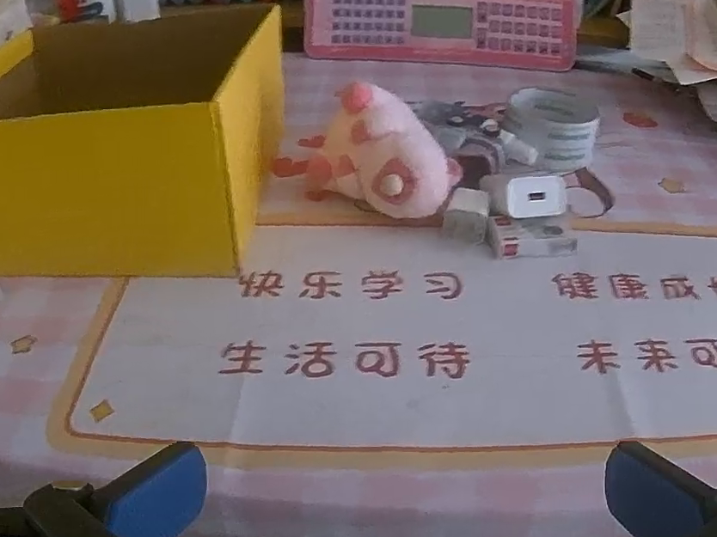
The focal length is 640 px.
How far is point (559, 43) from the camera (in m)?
0.70
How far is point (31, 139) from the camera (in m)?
0.32
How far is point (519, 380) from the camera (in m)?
0.34
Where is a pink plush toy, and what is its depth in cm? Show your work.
Pixel: (377, 155)
Opposite edges: (327, 130), (454, 184)
Size in the image = √((454 - 327)² + (184 - 130)²) = 138 px
Real size ≈ 9.7 cm
Depth = focal length × real size / size in the image = 640 × 9.7 / 138 = 45.0 cm
